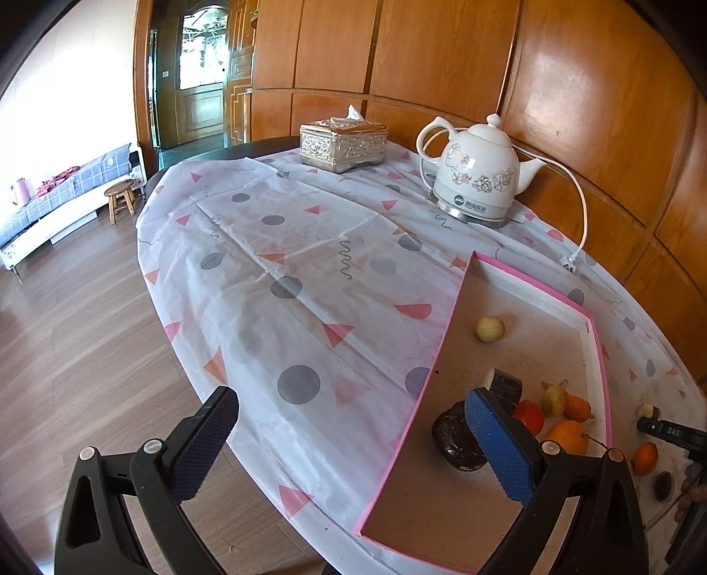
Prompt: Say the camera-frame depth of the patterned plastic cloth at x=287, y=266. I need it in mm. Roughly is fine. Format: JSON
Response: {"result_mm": 278}

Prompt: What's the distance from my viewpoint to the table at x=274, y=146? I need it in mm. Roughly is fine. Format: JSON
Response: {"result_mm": 632}

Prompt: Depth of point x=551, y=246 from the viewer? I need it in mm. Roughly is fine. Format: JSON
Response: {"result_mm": 417}

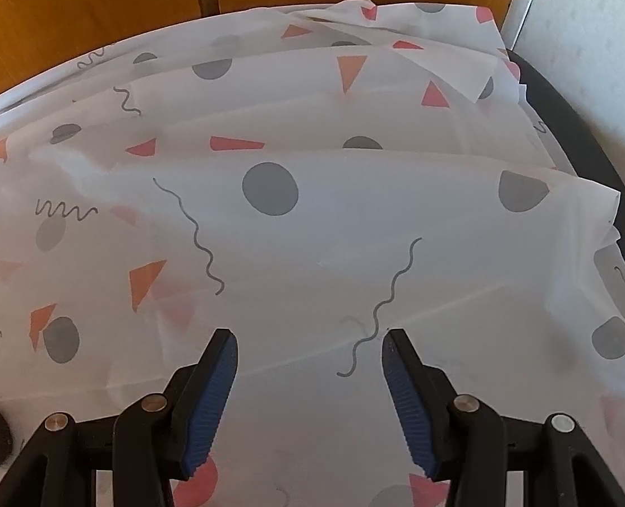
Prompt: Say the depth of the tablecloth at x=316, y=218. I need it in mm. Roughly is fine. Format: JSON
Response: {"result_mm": 185}

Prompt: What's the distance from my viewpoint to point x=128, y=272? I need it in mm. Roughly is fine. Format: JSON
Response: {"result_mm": 189}

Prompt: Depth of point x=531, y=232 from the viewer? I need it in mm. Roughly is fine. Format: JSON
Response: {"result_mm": 162}

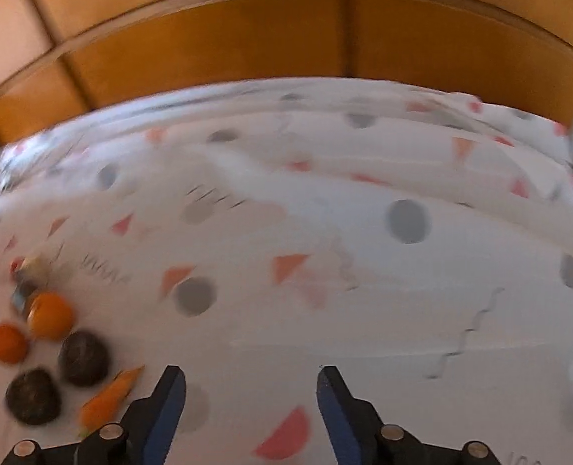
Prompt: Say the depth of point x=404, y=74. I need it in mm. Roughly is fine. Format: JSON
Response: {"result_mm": 340}

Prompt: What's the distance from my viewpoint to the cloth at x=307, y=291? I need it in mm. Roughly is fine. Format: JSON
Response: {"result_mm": 204}

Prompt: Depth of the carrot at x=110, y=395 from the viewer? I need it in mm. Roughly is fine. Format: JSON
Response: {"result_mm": 154}

